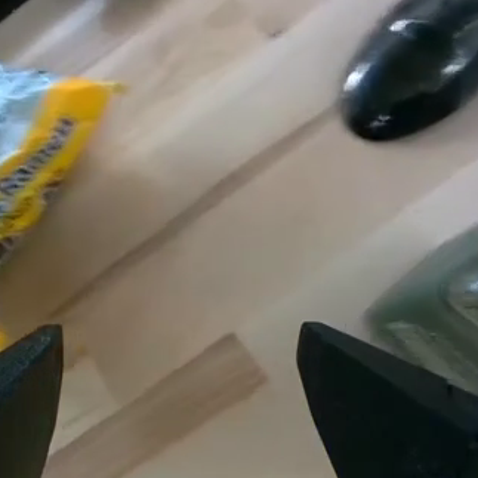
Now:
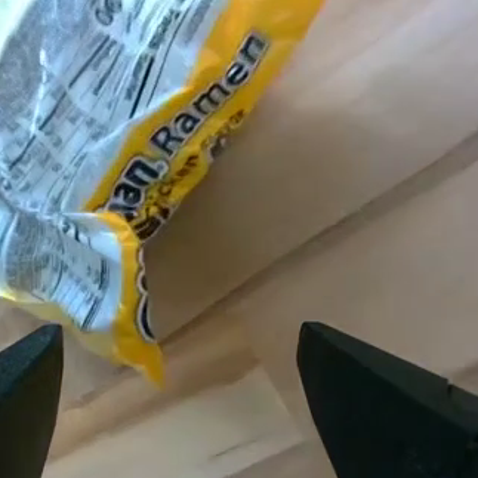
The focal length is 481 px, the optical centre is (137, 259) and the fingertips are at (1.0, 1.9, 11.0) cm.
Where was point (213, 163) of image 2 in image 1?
[46, 206]
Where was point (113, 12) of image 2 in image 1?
out of view
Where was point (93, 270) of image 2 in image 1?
out of view
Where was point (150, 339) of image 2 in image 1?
out of view
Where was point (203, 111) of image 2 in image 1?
[34, 167]
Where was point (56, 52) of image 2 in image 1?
out of view
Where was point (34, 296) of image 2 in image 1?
out of view
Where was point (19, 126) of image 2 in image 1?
out of view
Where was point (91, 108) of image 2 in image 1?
out of view
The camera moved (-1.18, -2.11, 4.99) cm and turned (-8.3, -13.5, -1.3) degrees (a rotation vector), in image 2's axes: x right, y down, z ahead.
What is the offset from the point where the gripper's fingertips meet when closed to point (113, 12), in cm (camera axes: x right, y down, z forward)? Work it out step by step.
Same point in image 1: out of view, so can't triangulate
Estimated depth ≈ 11.7 cm
Right of the camera = (x − centre x) × depth / focal length = (113 − 137) × 11.7 / 481 = -0.6 cm
Down from the camera = (y − centre y) × depth / focal length = (12 − 259) × 11.7 / 481 = -6.0 cm
Offset = (right, down, depth) − fingertips = (-0.6, -6.0, 11.7) − (1.0, 1.9, 11.0) = (-1.6, -7.9, 0.7) cm
Between the fingers? no
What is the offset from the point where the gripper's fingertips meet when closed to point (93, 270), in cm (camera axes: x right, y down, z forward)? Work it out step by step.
Same point in image 1: out of view, so can't triangulate
Estimated depth ≈ 11.1 cm
Right of the camera = (x − centre x) × depth / focal length = (93 − 137) × 11.1 / 481 = -1.0 cm
Down from the camera = (y − centre y) × depth / focal length = (270 − 259) × 11.1 / 481 = 0.3 cm
Offset = (right, down, depth) − fingertips = (-1.0, 0.3, 11.1) − (1.0, 1.9, 11.0) = (-2.0, -1.6, 0.1) cm
Between the fingers? maybe
